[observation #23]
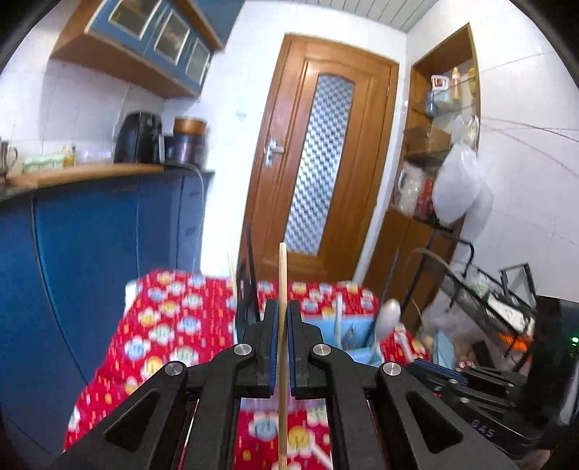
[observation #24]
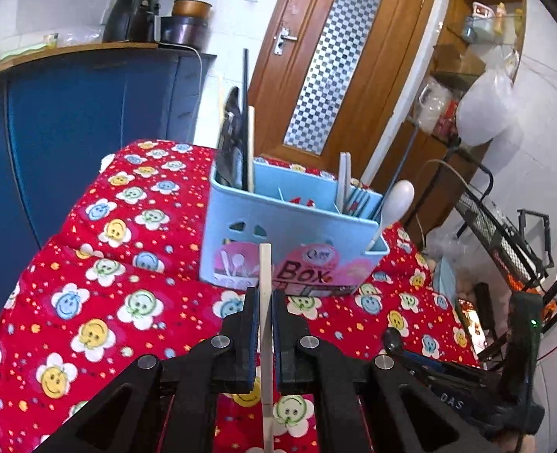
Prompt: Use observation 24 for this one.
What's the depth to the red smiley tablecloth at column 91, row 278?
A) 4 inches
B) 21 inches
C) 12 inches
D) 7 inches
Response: D

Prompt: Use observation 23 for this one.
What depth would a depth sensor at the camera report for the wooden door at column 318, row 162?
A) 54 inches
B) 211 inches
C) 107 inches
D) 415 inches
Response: A

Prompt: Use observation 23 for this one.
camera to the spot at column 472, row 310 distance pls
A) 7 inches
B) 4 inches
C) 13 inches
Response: C

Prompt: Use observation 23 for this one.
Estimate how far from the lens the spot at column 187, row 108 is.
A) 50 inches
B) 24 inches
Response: A

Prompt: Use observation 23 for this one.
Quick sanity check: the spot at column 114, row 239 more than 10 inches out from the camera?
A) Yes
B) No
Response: A

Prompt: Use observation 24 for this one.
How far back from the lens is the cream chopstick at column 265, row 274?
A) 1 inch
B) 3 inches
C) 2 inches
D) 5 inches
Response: D

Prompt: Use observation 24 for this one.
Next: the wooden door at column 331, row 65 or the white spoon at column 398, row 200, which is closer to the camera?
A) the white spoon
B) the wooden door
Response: A

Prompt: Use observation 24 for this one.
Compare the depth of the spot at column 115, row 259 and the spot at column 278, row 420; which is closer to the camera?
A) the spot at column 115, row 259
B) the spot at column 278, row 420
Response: B

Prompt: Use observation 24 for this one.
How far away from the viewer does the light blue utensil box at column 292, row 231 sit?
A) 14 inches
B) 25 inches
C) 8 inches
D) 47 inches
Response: C

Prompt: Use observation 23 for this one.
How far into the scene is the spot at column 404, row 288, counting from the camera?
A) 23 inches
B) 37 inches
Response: B

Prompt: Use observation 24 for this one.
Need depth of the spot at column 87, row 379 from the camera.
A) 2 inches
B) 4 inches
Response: B

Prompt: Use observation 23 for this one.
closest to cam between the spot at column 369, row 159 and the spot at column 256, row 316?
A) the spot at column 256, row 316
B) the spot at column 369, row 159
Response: A

